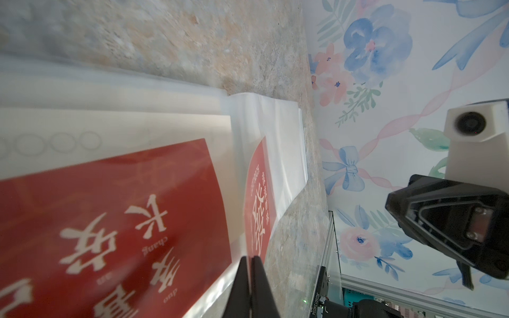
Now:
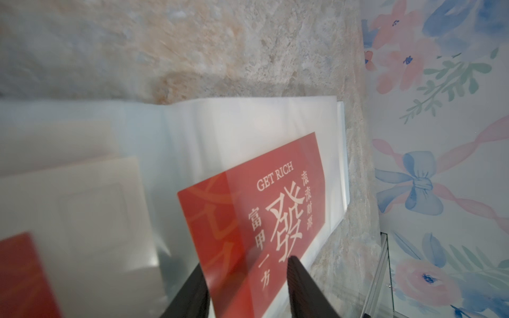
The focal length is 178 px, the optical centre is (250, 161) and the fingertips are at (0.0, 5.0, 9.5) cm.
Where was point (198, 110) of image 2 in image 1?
[245, 98]
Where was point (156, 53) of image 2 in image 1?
[219, 71]
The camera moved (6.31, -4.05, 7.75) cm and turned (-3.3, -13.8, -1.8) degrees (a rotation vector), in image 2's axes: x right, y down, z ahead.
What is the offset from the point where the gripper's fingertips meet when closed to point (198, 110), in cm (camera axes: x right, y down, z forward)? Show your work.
In image 1: (245, 98)
Lens distortion: small
With the camera's turn undone = (245, 98) rotated by (3.3, 13.8, 1.8) degrees = (291, 85)
Disparity in x = 291 − 198 = 93 px
Pixels from centre = 291 − 250 = 41 px
Depth = (focal length × move right − pixels from centre × move ahead) / disparity = (178 × 6.31 − 41 × 7.75) / 93 = (1123.18 − 317.75) / 93 = 805.43 / 93 = 8.7 cm
Right of the camera ≈ -2.5 cm
Down from the camera ≈ -2.3 cm
From the fingertips = (right, down, depth) − fingertips = (-2.5, -2.3, 8.7) − (0.0, 5.0, 9.5) = (-2.5, -7.3, -0.8) cm
If I closed now, would that point be between the fingertips? no
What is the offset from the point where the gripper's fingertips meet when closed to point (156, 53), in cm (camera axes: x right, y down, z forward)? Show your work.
In image 1: (219, 71)
Lens distortion: small
With the camera's turn undone = (219, 71) rotated by (3.3, 13.8, 1.8) degrees = (265, 59)
Disparity in x = 265 − 156 = 109 px
Pixels from centre = 265 − 250 = 15 px
Depth = (focal length × move right − pixels from centre × move ahead) / disparity = (178 × 6.31 − 15 × 7.75) / 109 = (1123.18 − 116.25) / 109 = 1006.93 / 109 = 9.2 cm
Right of the camera ≈ -4.9 cm
Down from the camera ≈ -5.2 cm
From the fingertips = (right, down, depth) − fingertips = (-4.9, -5.2, 9.2) − (0.0, 5.0, 9.5) = (-4.9, -10.2, -0.3) cm
If I closed now, would that point be between the fingertips? no
